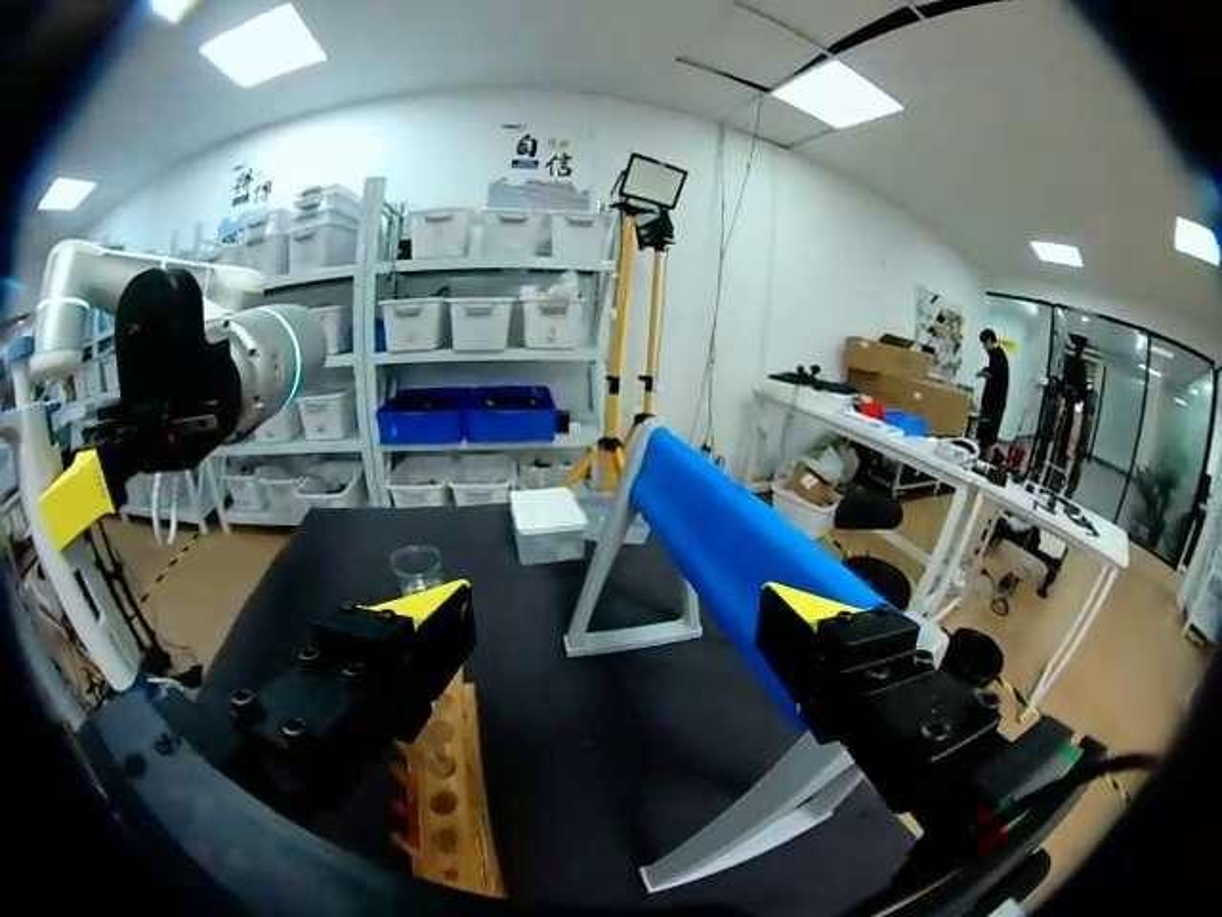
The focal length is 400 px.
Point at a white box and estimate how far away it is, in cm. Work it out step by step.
Position in the image: (548, 520)
Edge pixels: (511, 528), (587, 523)
Span in the image = sqrt((587 - 511)^2 + (528 - 523)^2) = 76 px
Physical span ≈ 11.2 cm
Distance = focal length * physical span / span in the image = 400 * 11.2 / 76 = 58.9 cm
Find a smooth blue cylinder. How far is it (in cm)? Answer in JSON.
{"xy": [726, 547], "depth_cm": 21.6}
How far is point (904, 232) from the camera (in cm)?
279.2
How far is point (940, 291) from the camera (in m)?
3.146
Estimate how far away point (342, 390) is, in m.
1.662
